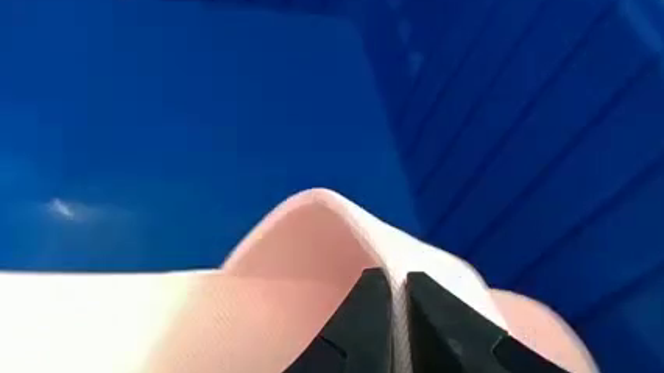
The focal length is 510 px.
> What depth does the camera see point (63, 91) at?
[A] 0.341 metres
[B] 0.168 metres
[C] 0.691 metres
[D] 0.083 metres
A
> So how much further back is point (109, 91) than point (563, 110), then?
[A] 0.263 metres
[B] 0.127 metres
B
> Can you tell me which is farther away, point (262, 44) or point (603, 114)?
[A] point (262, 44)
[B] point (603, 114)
A
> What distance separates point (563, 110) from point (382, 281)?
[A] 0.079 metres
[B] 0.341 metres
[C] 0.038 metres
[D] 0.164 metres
D
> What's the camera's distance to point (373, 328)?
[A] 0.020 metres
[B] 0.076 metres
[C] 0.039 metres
B
